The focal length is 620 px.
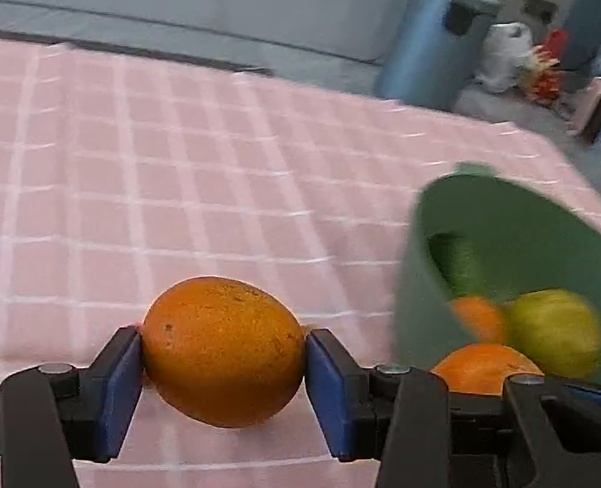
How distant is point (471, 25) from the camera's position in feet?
5.003

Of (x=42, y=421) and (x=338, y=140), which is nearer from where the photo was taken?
(x=42, y=421)

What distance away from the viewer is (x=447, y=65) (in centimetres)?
160.5

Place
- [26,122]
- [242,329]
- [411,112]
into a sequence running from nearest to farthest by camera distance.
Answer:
[242,329] → [26,122] → [411,112]

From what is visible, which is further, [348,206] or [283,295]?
[348,206]

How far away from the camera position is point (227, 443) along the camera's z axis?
0.896ft

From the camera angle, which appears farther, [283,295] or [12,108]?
[12,108]

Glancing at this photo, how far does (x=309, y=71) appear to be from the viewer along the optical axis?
5.649ft

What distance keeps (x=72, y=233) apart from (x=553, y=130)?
2.081m

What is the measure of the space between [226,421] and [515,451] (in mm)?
79

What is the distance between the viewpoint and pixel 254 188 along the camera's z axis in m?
0.438

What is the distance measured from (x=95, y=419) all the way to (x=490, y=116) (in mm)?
2030

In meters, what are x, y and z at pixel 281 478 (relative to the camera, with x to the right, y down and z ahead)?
(-0.007, 0.108, 0.269)

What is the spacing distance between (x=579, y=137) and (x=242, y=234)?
2.053 m

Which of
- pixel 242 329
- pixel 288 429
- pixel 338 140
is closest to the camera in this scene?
pixel 242 329

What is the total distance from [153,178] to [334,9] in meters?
1.519

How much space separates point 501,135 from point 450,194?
0.355m

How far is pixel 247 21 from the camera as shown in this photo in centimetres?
171.7

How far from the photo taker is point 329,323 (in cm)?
35.6

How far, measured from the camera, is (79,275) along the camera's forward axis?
316 millimetres

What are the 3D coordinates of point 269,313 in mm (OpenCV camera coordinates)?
(-7, 17, 148)

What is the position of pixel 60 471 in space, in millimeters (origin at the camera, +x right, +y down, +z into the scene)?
(-30, 30, 72)

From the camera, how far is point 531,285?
0.422 meters
